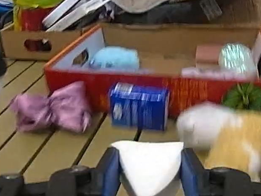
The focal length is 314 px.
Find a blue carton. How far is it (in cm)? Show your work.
Position in the image: (139, 107)
Opposite edges: (109, 104), (167, 110)
Apparent span = sqrt((167 - 109)^2 + (110 - 104)^2) = 58 px
Real span ≈ 7.5 cm
Depth = focal length * real span / apparent span = 314 * 7.5 / 58 = 40.6 cm
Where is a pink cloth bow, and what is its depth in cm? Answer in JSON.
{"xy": [52, 109], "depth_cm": 40.4}
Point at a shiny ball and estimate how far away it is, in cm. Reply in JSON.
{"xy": [235, 56], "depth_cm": 47.5}
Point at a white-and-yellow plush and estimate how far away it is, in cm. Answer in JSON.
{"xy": [233, 136], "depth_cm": 30.3}
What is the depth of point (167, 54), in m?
0.627
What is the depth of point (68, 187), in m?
0.085
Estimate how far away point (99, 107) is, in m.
0.445
